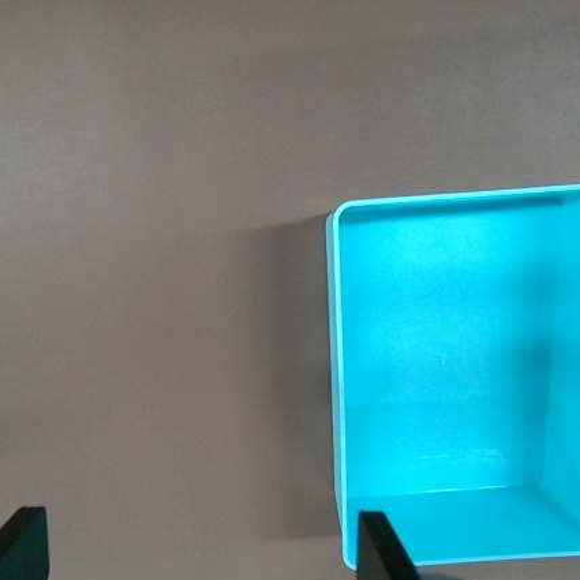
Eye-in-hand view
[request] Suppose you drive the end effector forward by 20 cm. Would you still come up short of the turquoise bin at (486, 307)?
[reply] yep
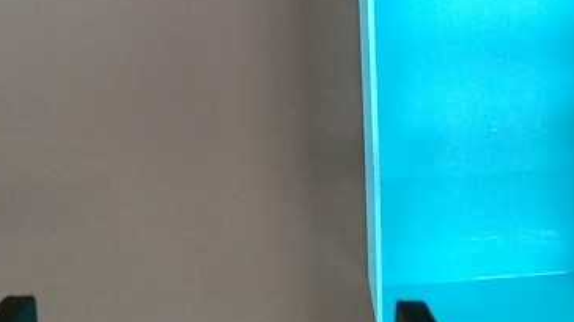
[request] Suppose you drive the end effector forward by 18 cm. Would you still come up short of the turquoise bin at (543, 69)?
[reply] yep
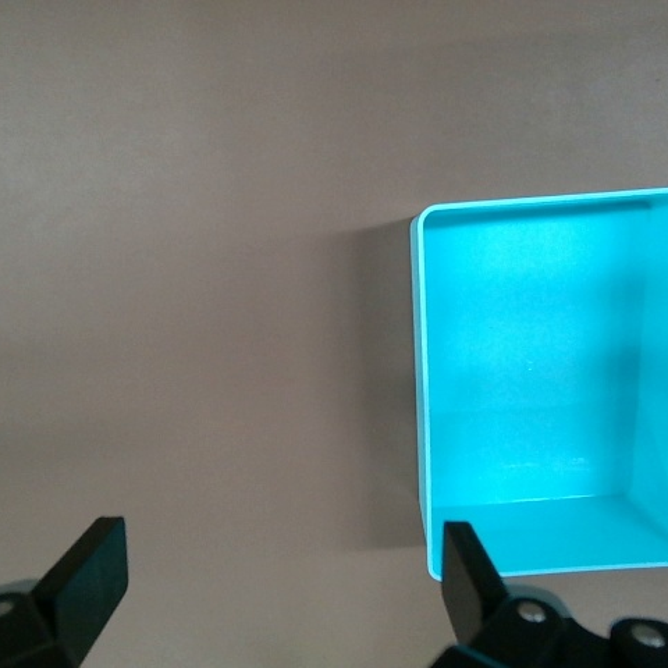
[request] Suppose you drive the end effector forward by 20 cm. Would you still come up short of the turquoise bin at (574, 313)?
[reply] yep
